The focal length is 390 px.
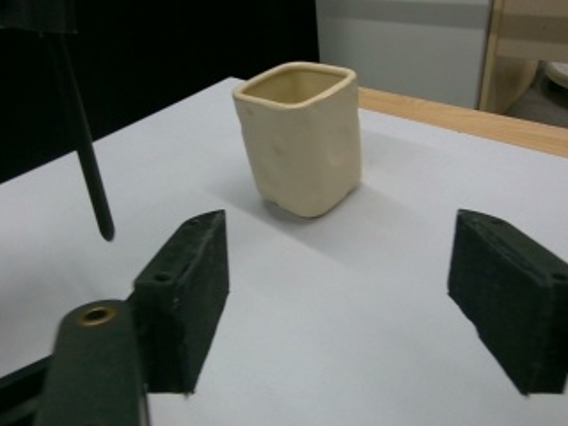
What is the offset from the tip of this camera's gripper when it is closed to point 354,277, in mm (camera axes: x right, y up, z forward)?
(36, -41, 166)

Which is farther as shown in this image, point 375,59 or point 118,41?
point 375,59

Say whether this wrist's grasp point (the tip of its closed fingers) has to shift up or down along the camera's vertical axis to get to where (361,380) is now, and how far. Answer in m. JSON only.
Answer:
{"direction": "down", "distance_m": 0.090}

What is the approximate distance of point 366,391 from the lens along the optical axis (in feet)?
0.698

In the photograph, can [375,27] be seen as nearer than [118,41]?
No

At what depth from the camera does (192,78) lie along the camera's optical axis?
123.4 centimetres

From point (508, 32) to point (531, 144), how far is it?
3.652 ft

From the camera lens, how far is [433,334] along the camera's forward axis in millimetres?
232

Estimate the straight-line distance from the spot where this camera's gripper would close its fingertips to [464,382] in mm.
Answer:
154

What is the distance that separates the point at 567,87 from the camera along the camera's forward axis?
1.661 meters

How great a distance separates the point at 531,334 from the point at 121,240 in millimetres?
352

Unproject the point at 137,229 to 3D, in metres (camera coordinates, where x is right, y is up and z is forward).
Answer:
(-0.136, -0.016, 0.369)

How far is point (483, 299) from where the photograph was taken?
8.4 cm

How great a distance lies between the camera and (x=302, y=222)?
1.101ft

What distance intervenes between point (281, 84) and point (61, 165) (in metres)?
0.331

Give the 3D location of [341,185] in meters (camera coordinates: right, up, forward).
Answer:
(0.050, 0.024, 0.331)

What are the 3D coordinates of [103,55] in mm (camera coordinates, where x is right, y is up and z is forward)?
(-470, 412, 1033)

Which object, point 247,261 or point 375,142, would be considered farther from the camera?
point 375,142

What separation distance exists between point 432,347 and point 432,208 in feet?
0.432

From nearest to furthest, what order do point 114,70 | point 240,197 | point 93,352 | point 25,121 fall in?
point 93,352, point 240,197, point 25,121, point 114,70

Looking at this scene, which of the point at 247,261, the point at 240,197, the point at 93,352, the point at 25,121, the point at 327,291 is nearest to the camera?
the point at 93,352

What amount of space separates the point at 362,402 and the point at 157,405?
119mm

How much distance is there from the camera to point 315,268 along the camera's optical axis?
29.2cm

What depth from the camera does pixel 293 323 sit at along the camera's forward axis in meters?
0.257

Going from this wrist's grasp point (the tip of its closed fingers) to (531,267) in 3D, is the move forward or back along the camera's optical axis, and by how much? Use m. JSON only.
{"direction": "back", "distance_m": 0.042}

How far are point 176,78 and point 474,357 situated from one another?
1.181 metres

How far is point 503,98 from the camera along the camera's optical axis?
1.518 metres
